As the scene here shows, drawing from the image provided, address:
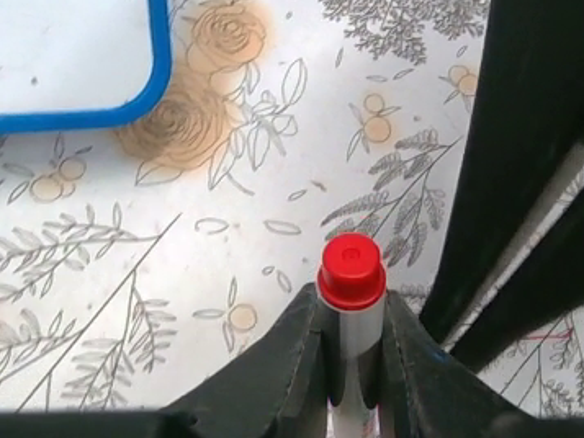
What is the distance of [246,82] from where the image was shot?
243 mm

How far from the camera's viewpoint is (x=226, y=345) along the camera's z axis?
0.214m

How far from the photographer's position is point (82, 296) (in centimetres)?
21.1

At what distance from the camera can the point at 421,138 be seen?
0.820 feet

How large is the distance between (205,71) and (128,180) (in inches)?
2.00

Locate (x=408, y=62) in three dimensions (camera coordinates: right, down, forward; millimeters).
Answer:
(48, -64, 259)

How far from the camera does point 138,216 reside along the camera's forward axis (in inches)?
8.72

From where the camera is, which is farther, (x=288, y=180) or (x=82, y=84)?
(x=288, y=180)

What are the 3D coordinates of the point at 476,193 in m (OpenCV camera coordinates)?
(0.034, -0.005, 0.116)

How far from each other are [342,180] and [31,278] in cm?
10.9

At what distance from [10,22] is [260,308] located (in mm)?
114

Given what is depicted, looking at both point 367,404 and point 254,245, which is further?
point 254,245

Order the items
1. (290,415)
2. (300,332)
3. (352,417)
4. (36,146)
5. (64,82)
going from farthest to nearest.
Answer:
(36,146)
(64,82)
(352,417)
(300,332)
(290,415)

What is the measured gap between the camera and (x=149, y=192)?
0.737ft

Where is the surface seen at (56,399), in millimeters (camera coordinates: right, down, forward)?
(-71, 55, 201)

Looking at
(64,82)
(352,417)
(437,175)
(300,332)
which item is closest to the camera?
(300,332)

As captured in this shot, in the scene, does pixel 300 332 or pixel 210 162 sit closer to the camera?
pixel 300 332

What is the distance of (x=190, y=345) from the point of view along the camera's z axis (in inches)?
8.34

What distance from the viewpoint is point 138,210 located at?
0.729 feet

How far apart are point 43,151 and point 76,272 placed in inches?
1.69

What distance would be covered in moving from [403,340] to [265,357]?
0.023 meters

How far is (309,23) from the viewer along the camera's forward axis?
25.6 centimetres

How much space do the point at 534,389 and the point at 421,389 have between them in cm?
16.6
